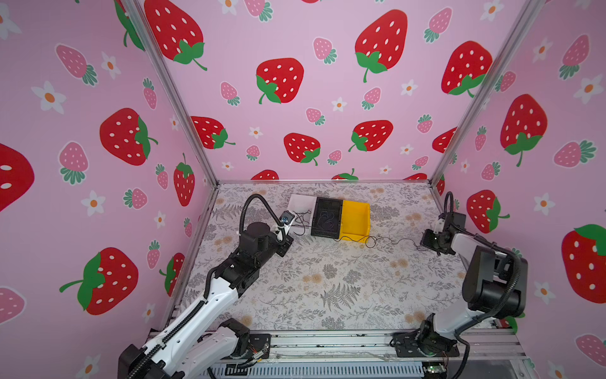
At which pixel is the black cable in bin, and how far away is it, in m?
(323, 221), 1.063 m
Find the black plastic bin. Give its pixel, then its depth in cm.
(327, 213), 106.7 cm
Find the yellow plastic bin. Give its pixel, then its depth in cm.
(355, 226), 104.4 cm
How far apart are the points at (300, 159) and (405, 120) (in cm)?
51.6
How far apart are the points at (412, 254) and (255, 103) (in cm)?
90.6
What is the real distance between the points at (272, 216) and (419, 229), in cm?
74.0
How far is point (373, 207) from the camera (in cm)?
113.3
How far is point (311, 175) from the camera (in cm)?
124.5
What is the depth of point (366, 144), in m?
1.094
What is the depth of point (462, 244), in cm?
64.0
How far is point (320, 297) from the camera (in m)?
0.858
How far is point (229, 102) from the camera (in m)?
0.945
